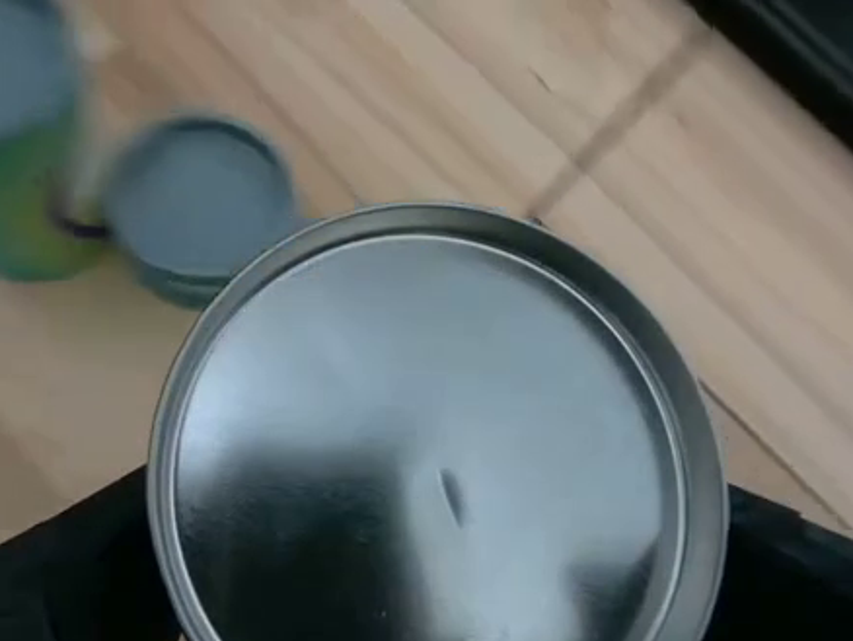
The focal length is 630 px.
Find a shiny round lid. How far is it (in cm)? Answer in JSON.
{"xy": [421, 476], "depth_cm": 7.0}
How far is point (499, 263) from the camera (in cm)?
8.1
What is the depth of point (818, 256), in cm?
30.3
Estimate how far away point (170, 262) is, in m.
0.213
